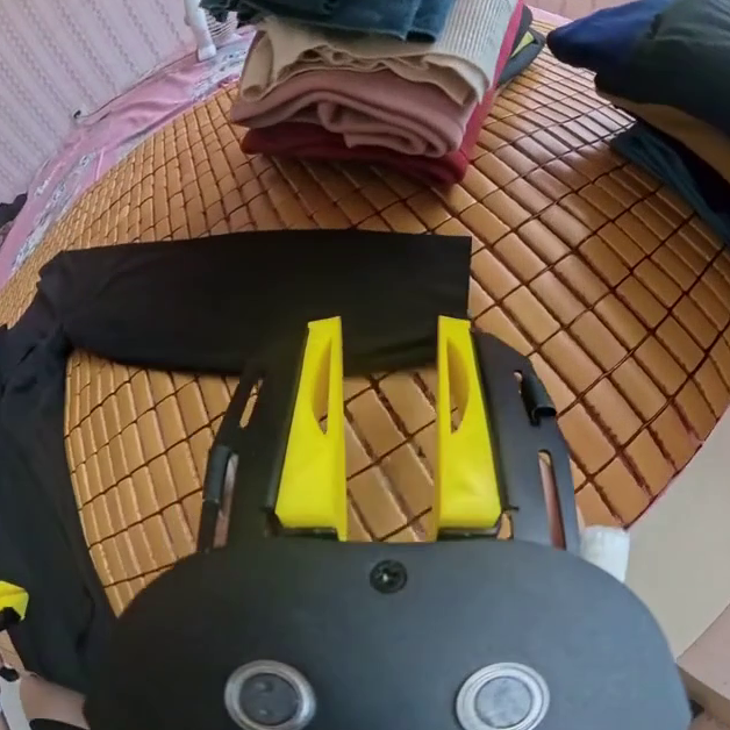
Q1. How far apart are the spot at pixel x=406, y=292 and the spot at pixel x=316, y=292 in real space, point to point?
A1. Roughly 6 cm.

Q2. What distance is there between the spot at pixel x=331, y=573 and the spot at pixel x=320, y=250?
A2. ~19 cm

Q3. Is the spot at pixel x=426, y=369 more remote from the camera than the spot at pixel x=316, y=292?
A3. No

